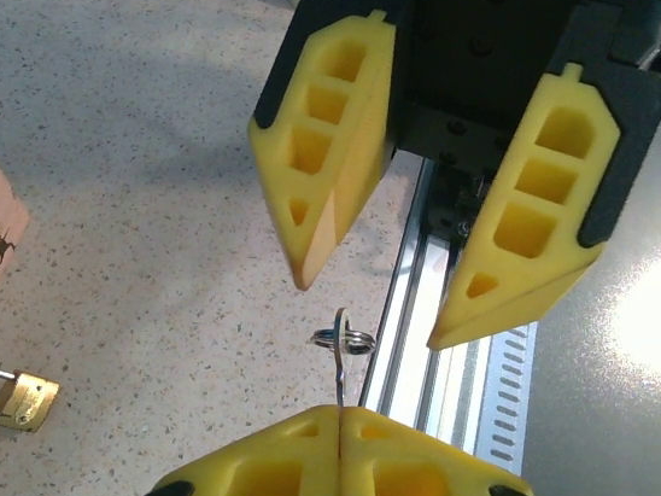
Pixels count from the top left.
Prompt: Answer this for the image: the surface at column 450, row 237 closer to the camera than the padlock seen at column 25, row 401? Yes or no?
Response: No

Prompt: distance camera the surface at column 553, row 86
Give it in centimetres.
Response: ~10 cm

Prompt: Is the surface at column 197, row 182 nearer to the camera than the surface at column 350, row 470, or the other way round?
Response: The surface at column 350, row 470

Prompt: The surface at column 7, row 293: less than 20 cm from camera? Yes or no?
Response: No

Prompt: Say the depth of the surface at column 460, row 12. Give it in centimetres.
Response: ~12 cm

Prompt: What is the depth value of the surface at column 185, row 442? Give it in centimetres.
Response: ~29 cm

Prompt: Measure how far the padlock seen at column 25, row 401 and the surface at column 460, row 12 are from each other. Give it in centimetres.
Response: ~29 cm

